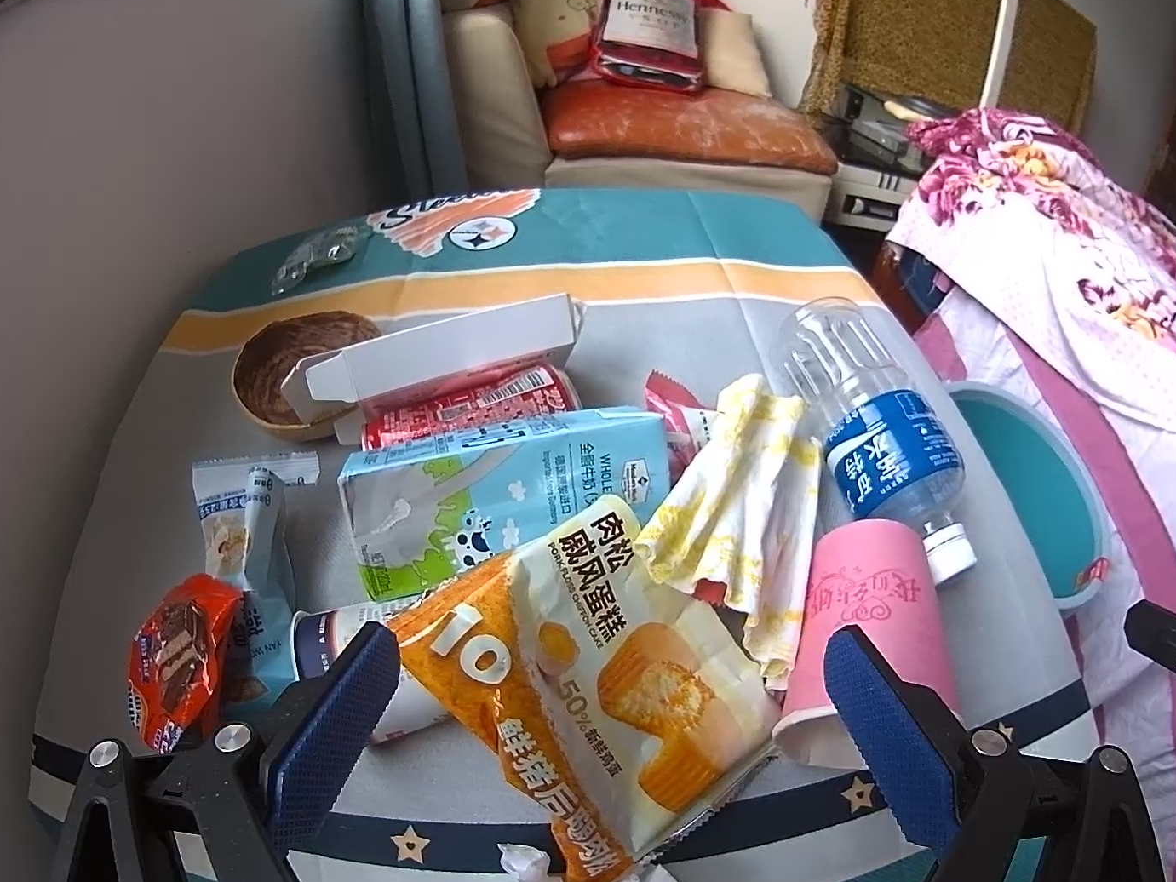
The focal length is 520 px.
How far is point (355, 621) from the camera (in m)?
0.161
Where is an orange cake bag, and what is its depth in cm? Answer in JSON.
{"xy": [588, 683], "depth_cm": 15.5}
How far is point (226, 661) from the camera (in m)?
0.164
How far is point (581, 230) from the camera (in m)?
0.405
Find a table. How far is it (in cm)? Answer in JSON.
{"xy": [708, 291], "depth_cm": 35.6}
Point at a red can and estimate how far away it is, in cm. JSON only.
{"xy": [469, 410], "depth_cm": 21.4}
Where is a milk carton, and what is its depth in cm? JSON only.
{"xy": [503, 495], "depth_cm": 18.1}
